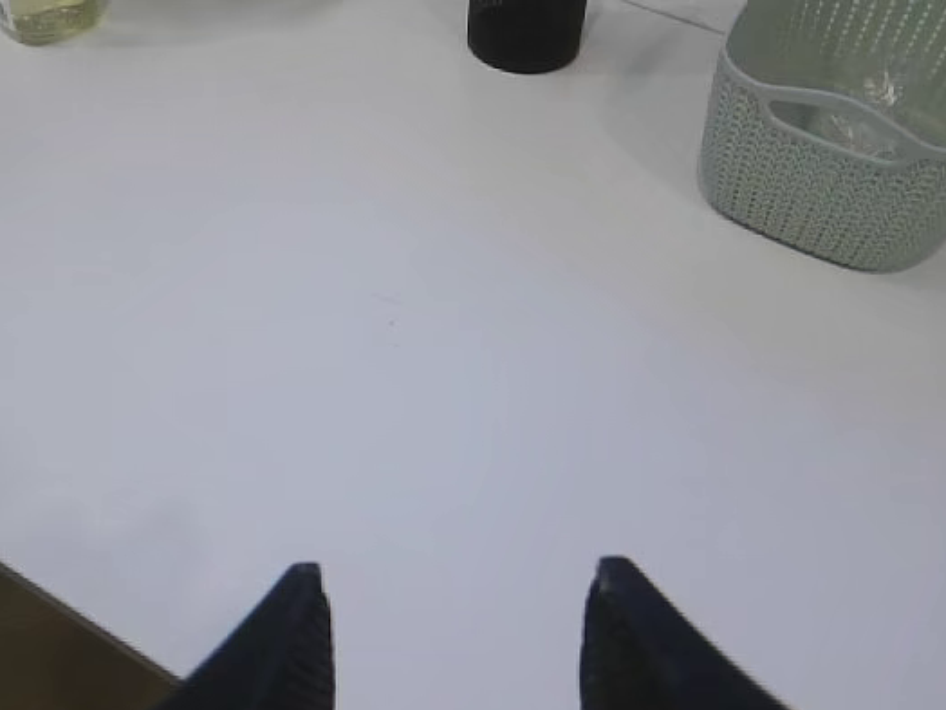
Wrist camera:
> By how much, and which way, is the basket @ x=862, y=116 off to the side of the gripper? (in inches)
Right: 8.6 in
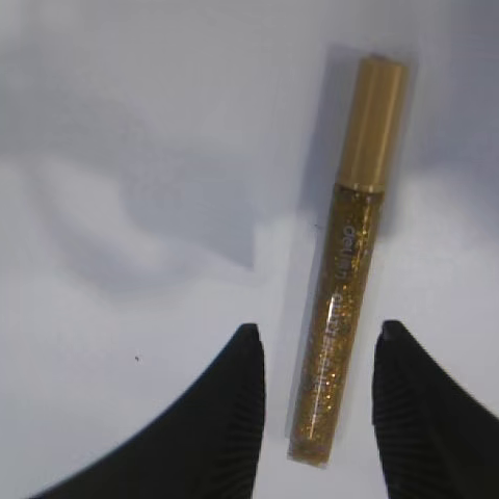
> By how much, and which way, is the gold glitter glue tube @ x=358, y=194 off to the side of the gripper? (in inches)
Right: 0.5 in
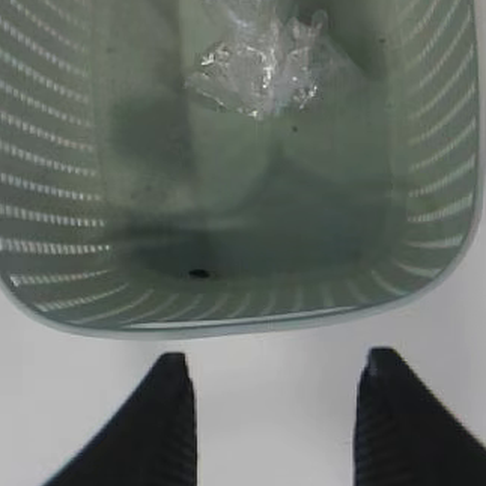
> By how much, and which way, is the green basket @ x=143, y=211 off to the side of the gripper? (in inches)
Left: 2.0 in
